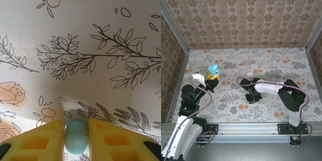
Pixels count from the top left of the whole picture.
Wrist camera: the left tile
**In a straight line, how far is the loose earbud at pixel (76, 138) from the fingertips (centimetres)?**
The loose earbud at pixel (76, 138) is 0.9 cm away.

